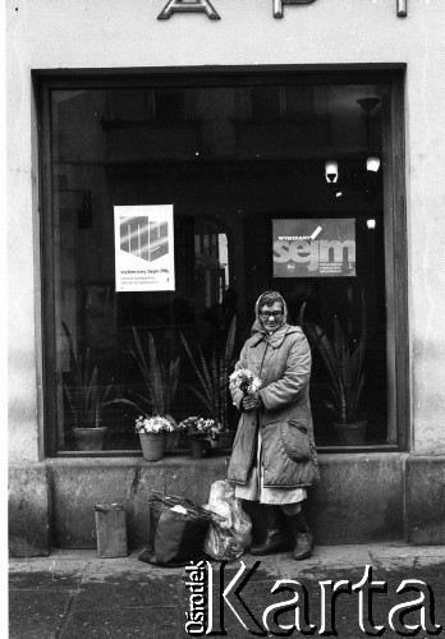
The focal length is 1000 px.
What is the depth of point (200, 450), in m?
7.746
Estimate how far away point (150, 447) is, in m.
7.727
